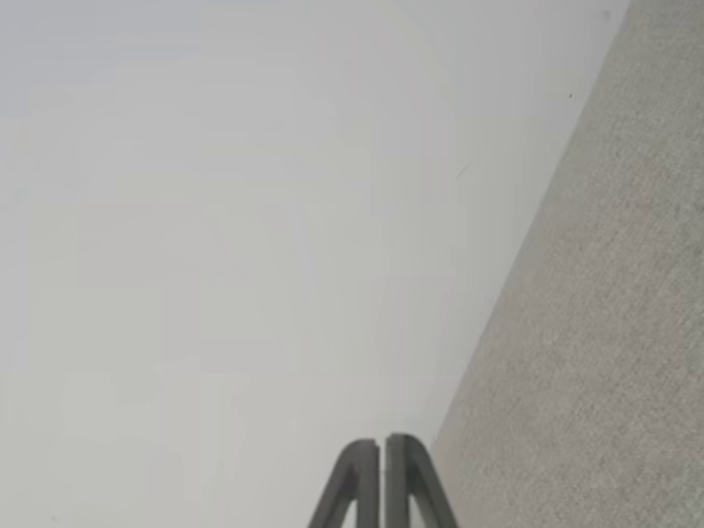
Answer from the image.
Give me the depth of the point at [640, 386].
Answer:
24.0 cm.
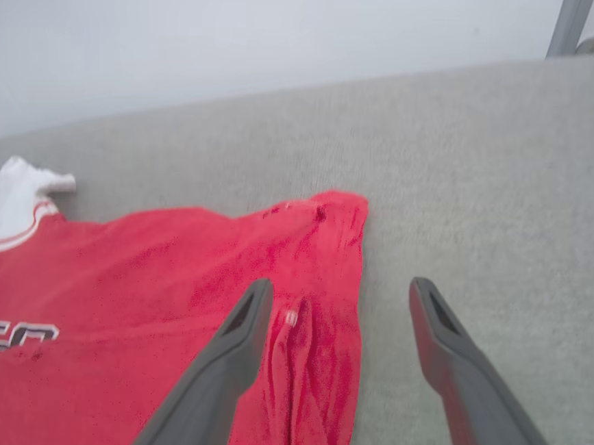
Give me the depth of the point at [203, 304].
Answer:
23.7 cm.
